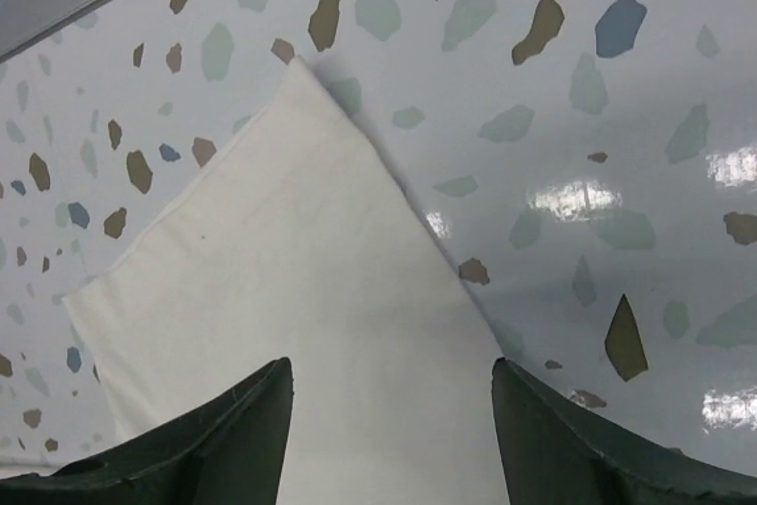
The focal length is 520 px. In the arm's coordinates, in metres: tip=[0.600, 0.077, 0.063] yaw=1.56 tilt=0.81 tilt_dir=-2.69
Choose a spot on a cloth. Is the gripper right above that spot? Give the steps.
Cloth: at (293, 252)
Going straight down, the gripper lands at: (441, 341)
Error right in the image: about -0.061 m
Error up in the image: about 0.030 m
Image right, in the arm's axes = (cos(yaw), sin(yaw)) = (cos(1.56), sin(1.56)) = (0.011, 1.000)
Image up, in the arm's axes = (-sin(yaw), cos(yaw)) = (-1.000, 0.011)
Move = error right * image right + error up * image up = -0.061 * (0.011, 1.000) + 0.030 * (-1.000, 0.011) = (-0.031, -0.061) m
Target = tip + move = (0.600, 0.077) + (-0.031, -0.061) = (0.569, 0.016) m
Distance to move = sqrt((-0.031)^2 + (-0.061)^2) = 0.068 m
Lined up (within 0.02 m)? 0.068 >= 0.02, so no
